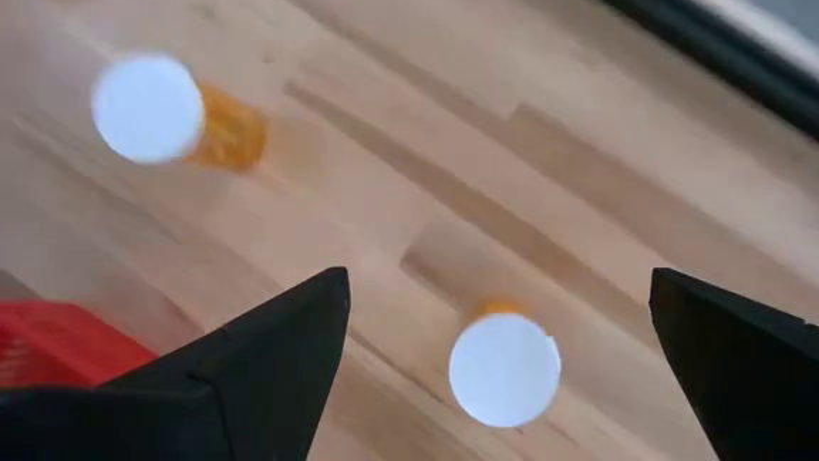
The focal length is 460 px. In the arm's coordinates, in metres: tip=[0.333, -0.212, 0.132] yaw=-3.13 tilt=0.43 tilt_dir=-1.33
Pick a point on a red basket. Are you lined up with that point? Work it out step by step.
Red basket: at (64, 349)
Going straight down, the gripper lands at: (511, 255)
Error right in the picture: about -0.212 m
Error up in the picture: about -0.045 m
Picture right, in the arm's axes = (cos(yaw), sin(yaw)) = (cos(-3.13), sin(-3.13)) = (-1.000, -0.012)
Picture up, in the arm's axes = (-sin(yaw), cos(yaw)) = (0.012, -1.000)
Move = error right * picture right + error up * picture up = -0.212 * (-1.000, -0.012) + (-0.045) * (0.012, -1.000) = (0.211, 0.048) m
New position = tip + move = (0.333, -0.212) + (0.211, 0.048) = (0.544, -0.164) m
Distance to move = sqrt(0.211^2 + 0.048^2) = 0.216 m
Lined up (within 0.02 m)? 0.216 >= 0.02, so no
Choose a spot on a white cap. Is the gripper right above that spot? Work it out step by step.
White cap: at (504, 362)
Going straight down, the gripper lands at: (511, 255)
Error right in the picture: about -0.002 m
Error up in the picture: about -0.040 m
Picture right, in the arm's axes = (cos(yaw), sin(yaw)) = (cos(-3.13), sin(-3.13)) = (-1.000, -0.012)
Picture up, in the arm's axes = (-sin(yaw), cos(yaw)) = (0.012, -1.000)
Move = error right * picture right + error up * picture up = -0.002 * (-1.000, -0.012) + (-0.040) * (0.012, -1.000) = (0.002, 0.040) m
New position = tip + move = (0.333, -0.212) + (0.002, 0.040) = (0.335, -0.172) m
Distance to move = sqrt(0.002^2 + 0.040^2) = 0.040 m
Lined up (within 0.02 m)? 0.040 >= 0.02, so no
